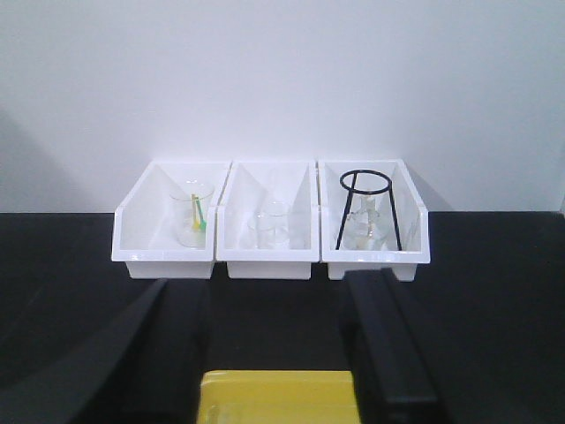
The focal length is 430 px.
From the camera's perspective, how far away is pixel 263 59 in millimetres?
719

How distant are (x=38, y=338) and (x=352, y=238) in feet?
1.585

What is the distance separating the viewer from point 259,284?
673 millimetres

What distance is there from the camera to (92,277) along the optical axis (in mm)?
700

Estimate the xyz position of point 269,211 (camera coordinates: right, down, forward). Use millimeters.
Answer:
(-11, 33, 830)

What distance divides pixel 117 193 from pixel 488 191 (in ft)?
2.338

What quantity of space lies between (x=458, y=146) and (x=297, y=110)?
29.6 centimetres

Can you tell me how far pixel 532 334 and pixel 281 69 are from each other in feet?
1.748

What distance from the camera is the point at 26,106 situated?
0.777 meters

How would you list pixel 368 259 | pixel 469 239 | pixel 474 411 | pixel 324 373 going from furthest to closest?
pixel 469 239 > pixel 368 259 > pixel 324 373 > pixel 474 411

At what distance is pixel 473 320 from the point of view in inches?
23.60

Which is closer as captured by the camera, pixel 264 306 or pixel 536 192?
pixel 264 306

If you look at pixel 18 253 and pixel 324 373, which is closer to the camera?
pixel 324 373

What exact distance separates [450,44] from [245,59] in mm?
328

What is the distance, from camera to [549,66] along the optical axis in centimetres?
70.4

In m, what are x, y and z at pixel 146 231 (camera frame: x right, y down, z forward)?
(-0.217, 0.063, 0.731)

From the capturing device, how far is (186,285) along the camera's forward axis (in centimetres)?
10.7

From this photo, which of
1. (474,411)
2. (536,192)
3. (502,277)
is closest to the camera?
(474,411)

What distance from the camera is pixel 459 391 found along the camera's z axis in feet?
0.227

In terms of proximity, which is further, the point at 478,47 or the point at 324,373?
the point at 478,47

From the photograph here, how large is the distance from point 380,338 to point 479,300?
0.623 metres

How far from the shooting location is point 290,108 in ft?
2.491

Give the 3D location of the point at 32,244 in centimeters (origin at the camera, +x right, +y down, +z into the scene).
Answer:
(-44.0, 9.0, 78.8)
